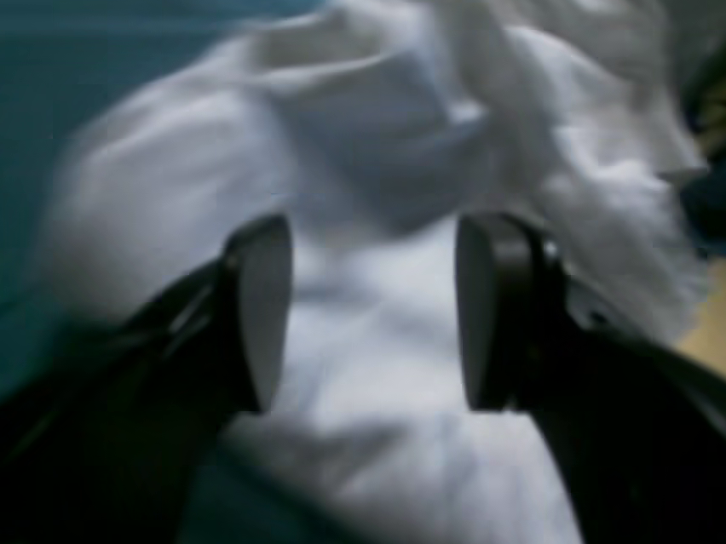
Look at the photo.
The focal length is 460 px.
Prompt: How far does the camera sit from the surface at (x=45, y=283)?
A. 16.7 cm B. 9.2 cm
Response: A. 16.7 cm

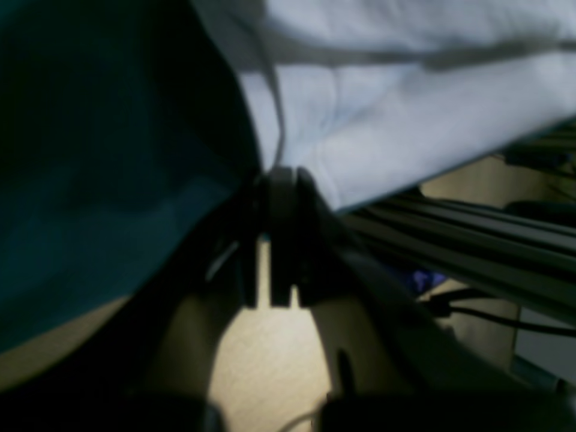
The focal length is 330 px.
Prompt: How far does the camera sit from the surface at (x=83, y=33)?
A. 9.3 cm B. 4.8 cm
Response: A. 9.3 cm

